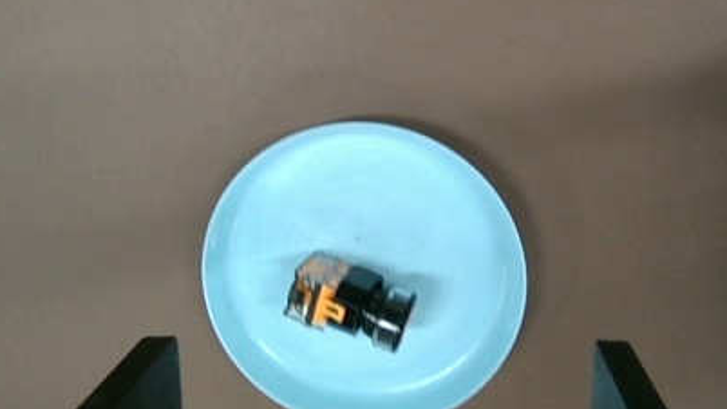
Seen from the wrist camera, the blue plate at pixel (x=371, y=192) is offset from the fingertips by 24 mm left.
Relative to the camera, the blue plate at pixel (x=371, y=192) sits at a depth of 399 mm.
